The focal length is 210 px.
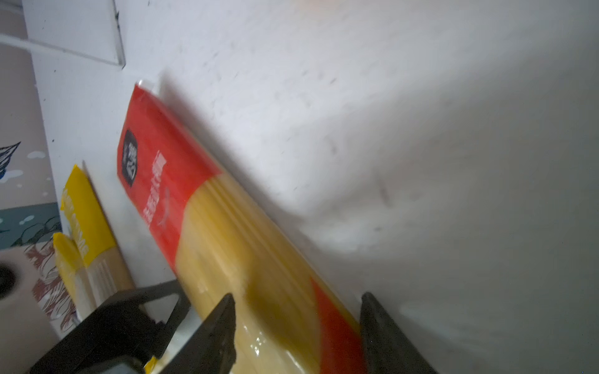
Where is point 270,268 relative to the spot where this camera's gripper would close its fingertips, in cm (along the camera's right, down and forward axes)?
(-1.2, -1.4, 0.3)

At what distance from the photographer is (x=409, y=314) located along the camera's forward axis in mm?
86

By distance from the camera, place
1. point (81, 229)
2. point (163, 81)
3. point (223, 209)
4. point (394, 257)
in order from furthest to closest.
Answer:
point (81, 229) → point (163, 81) → point (223, 209) → point (394, 257)

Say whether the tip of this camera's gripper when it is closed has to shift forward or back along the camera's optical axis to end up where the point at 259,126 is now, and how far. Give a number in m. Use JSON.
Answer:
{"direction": "forward", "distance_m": 0.021}

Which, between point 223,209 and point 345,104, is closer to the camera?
point 345,104

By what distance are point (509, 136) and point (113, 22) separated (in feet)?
1.027

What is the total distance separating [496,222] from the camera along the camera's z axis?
0.068 metres

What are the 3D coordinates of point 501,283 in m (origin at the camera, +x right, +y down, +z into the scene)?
(0.067, 0.030, 0.069)

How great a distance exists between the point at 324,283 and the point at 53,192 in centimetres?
77.2

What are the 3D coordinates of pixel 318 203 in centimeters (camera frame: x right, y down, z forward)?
(1.0, 0.9, 10.3)

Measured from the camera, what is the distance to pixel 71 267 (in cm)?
37.6

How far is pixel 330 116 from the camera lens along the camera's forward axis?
93 millimetres

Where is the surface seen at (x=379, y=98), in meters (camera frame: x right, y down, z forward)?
(0.031, -0.031, 0.082)

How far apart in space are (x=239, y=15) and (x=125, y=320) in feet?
0.763

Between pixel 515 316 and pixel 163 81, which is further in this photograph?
pixel 163 81

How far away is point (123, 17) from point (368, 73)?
9.55 inches

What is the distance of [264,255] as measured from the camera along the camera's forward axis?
100 mm

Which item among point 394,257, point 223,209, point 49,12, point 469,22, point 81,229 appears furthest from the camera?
point 49,12

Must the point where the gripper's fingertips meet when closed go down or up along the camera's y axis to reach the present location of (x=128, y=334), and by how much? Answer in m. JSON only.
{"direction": "down", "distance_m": 0.070}

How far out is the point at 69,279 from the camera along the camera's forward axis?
1.260 ft

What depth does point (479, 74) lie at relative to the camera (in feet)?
0.215

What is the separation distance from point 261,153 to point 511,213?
104mm

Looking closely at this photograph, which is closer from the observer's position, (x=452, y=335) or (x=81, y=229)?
(x=452, y=335)

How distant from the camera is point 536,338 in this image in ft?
0.216

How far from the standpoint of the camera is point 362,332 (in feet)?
0.294

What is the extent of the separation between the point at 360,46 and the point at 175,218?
0.129 m

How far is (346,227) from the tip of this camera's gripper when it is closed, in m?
0.039
